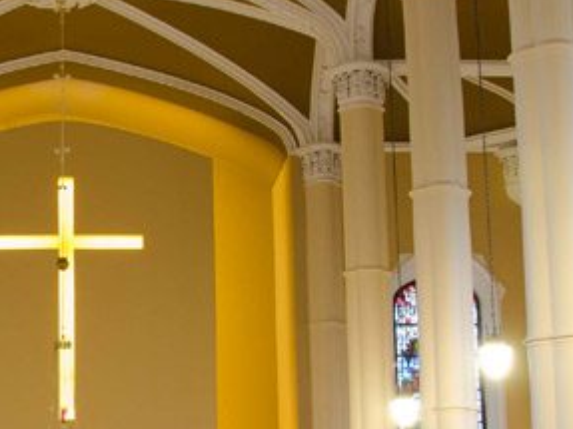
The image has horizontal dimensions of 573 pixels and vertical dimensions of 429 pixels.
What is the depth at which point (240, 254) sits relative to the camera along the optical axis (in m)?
28.7

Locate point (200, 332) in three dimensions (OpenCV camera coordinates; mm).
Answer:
(-1410, 1934, 27897)

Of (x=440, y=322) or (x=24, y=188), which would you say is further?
(x=24, y=188)

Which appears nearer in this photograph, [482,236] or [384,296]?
[384,296]

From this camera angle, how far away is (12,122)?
28034mm

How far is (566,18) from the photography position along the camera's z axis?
1348cm

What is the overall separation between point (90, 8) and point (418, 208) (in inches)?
365

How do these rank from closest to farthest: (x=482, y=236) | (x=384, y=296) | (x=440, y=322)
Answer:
(x=440, y=322)
(x=384, y=296)
(x=482, y=236)

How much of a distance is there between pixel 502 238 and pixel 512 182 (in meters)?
0.83

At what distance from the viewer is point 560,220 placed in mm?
13087

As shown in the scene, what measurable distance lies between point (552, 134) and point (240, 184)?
15.9m

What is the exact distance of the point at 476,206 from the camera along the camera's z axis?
25.5 metres

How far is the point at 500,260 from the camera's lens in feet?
82.4

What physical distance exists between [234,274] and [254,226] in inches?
34.7

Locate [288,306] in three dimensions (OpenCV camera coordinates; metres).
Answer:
(0.03, 1.43, 26.60)

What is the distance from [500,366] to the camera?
1687 centimetres

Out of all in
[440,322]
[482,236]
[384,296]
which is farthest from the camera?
[482,236]

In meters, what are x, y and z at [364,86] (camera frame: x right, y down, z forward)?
(0.96, -1.59, 21.58)

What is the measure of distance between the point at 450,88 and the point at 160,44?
921 cm

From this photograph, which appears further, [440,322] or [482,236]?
[482,236]

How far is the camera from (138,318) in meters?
27.9

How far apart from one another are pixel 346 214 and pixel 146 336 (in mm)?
7271

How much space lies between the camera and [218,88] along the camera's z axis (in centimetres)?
2618
